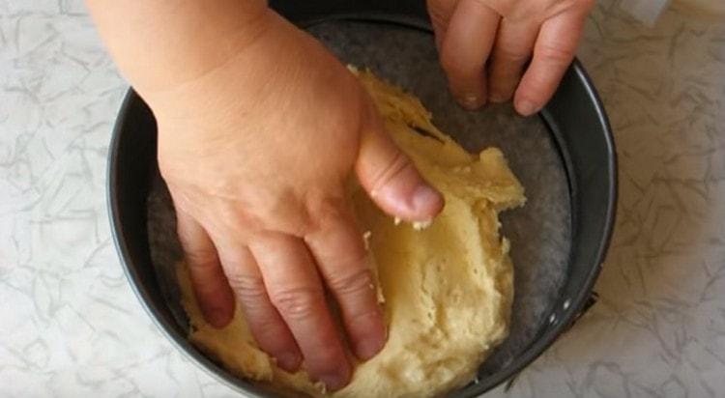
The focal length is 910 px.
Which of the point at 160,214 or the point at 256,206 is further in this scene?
the point at 160,214

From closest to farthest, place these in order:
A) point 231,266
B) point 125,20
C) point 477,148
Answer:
point 125,20, point 231,266, point 477,148

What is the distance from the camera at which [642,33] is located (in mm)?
729

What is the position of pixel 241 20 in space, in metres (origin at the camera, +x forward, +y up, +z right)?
(0.47, 0.09, -0.06)

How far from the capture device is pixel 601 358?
0.65 metres

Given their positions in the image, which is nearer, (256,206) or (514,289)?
(256,206)

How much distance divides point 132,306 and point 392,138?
23 centimetres

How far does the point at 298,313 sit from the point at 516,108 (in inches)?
8.9

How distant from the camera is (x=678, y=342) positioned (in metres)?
0.66

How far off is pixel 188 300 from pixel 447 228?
0.18m

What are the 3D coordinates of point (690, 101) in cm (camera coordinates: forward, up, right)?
(71, 8, 26)

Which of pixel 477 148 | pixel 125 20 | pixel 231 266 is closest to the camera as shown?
pixel 125 20

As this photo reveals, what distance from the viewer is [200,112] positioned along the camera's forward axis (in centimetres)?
48

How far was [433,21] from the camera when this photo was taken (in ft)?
2.16

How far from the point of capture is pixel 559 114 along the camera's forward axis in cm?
67

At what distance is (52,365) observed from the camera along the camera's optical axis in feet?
2.13

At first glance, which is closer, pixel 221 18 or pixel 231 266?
pixel 221 18

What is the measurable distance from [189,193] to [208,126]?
6 cm

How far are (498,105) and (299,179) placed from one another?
0.23 m

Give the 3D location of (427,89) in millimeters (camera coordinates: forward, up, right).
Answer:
(689, 83, 49)

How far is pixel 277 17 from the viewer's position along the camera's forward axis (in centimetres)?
50

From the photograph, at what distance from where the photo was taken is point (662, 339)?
0.66 meters

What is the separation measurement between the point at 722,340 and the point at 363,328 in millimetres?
271
